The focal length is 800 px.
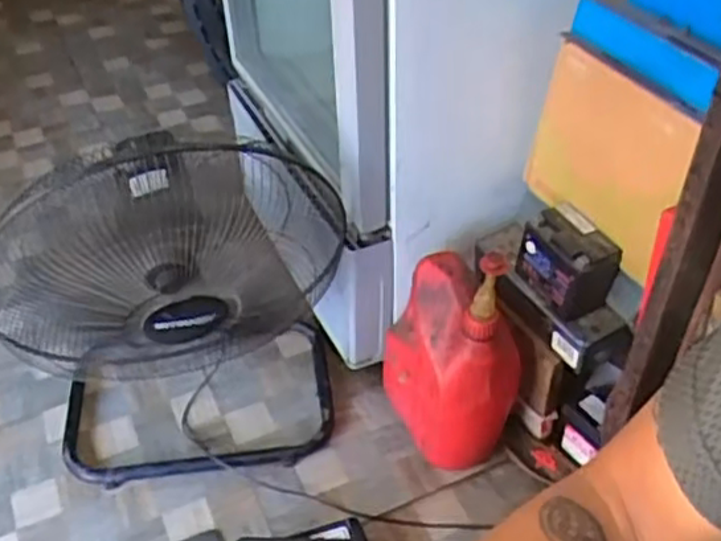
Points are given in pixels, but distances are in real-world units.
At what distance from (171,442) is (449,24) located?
762 mm

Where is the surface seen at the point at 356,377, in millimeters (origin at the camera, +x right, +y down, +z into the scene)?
(-7, 179, 1358)

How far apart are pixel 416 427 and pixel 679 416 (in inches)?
36.11

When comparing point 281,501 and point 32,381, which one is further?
point 32,381

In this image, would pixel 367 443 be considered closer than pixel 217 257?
No

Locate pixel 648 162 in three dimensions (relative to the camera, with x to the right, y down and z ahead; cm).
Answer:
(34.8, -13.1, 97.9)

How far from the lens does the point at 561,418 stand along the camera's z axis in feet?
4.032

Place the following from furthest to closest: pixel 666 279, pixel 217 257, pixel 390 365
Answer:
pixel 390 365 → pixel 217 257 → pixel 666 279

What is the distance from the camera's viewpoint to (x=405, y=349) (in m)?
1.208

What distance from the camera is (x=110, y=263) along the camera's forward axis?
3.038 feet

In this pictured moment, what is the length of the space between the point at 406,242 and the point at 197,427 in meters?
0.463

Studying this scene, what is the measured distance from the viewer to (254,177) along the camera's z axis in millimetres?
1043

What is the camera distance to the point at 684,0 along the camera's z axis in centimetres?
88.6

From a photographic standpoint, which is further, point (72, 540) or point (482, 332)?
point (72, 540)

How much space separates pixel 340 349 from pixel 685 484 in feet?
3.314

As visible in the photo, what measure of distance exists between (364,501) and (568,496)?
0.871m

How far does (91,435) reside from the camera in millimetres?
1306

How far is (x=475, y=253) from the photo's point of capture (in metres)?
1.255

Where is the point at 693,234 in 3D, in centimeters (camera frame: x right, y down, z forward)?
(31.3, -3.4, 76.4)

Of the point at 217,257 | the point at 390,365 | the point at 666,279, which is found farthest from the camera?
the point at 390,365

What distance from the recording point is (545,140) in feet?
3.505

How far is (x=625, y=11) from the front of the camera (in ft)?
3.044

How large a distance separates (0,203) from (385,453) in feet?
3.295
